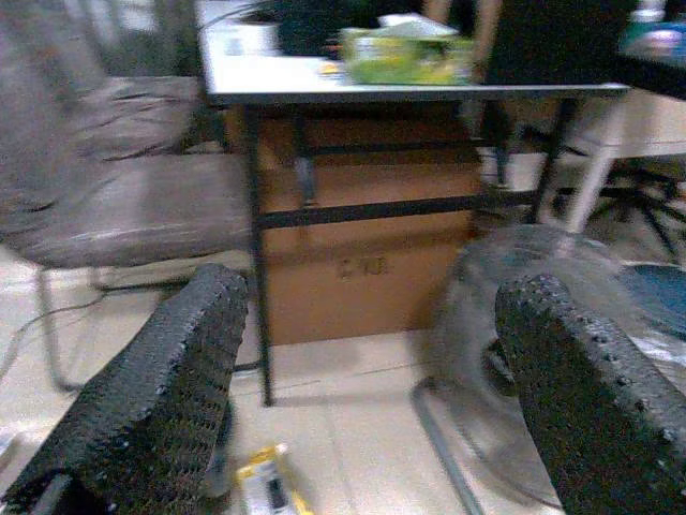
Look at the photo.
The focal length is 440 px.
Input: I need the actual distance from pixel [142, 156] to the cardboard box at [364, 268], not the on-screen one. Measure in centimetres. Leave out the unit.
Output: 75.0
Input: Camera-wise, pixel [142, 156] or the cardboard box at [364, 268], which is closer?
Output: cardboard box at [364, 268]
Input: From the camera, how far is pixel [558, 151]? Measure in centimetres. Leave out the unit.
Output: 90.0
